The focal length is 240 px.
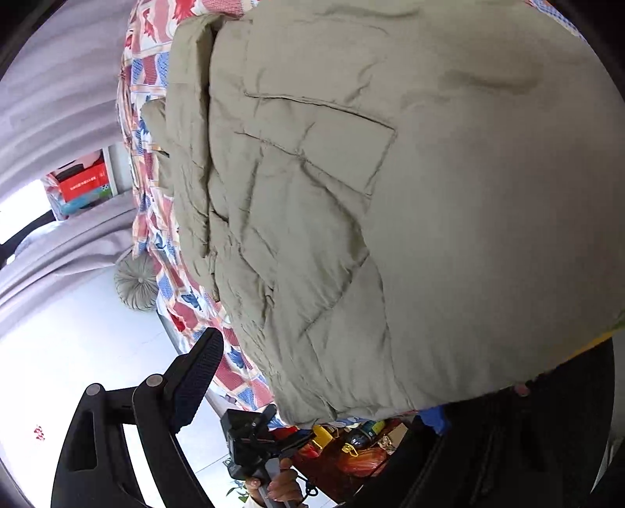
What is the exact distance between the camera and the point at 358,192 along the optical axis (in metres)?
0.11

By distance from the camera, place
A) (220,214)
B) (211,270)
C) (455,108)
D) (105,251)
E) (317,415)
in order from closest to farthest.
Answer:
(455,108), (317,415), (220,214), (211,270), (105,251)

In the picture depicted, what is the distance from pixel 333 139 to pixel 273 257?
0.12 m

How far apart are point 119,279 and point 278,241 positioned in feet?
4.48

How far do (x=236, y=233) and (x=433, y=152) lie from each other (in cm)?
23.5

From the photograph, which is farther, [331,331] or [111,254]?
[111,254]

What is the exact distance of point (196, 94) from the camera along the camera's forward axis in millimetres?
187

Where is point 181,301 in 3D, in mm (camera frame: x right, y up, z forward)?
(-494, -134, 859)

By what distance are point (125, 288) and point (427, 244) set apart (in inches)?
57.45

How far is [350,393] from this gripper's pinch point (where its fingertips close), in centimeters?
7.4

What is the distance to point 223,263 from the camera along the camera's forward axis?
1.212ft

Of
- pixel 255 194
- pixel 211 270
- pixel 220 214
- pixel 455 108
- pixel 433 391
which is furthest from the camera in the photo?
pixel 211 270

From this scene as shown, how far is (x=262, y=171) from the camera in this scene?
17.7 centimetres

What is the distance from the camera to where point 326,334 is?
0.535 feet

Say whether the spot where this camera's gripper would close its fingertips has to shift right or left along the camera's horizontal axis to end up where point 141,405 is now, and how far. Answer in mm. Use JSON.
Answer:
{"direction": "left", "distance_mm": 54}

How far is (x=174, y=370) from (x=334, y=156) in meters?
0.12

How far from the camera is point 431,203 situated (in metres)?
0.08

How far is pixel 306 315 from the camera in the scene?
0.586ft

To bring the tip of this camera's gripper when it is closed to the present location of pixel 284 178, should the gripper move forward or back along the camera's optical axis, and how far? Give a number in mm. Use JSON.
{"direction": "forward", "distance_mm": 24}

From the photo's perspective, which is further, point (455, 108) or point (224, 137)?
point (224, 137)

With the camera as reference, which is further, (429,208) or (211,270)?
(211,270)

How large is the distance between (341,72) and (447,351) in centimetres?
14.0

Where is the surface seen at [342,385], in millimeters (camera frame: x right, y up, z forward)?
(27, -90, 166)

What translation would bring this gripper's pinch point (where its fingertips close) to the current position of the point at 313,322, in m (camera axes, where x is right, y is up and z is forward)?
(0.004, -0.004, 0.044)

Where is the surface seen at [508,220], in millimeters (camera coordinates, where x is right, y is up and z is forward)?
(66, 15, 57)

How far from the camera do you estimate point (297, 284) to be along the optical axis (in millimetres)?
180

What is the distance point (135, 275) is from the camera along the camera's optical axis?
3.675 ft
